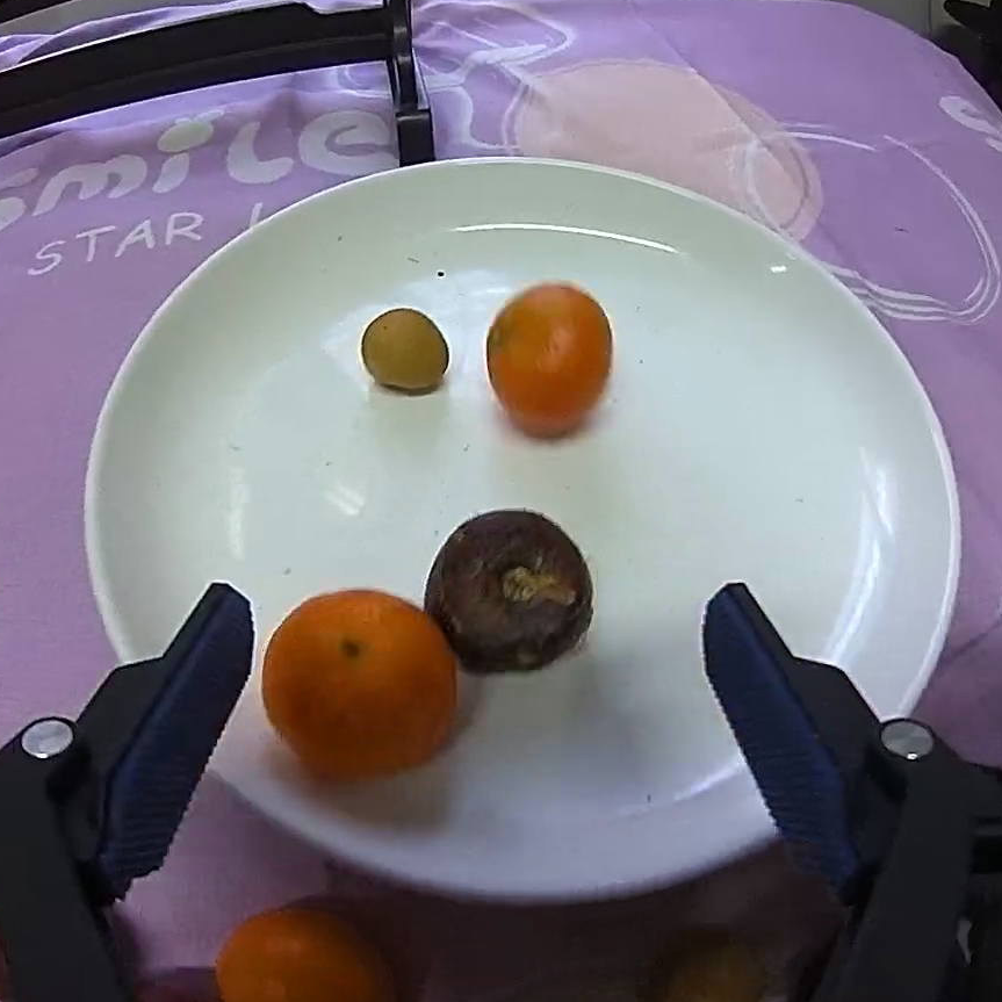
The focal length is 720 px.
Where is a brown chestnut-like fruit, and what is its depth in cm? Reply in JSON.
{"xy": [509, 583], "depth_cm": 16.6}
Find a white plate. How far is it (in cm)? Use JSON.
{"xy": [766, 441], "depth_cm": 22.1}
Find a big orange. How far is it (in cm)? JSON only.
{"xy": [360, 683], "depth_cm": 13.9}
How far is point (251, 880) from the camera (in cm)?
14.4
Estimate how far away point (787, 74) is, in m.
0.377
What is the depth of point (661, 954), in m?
0.130
